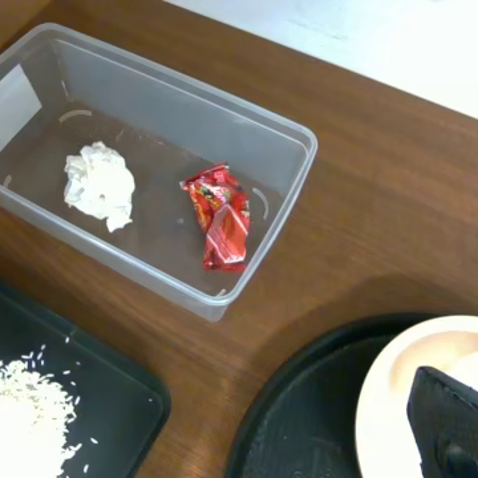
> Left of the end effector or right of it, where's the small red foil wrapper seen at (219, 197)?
right
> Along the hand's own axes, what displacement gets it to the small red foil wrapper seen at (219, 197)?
Right: 1.4 centimetres, then down: 7.8 centimetres, then forward: 33.2 centimetres
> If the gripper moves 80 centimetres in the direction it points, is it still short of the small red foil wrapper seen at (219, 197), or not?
No
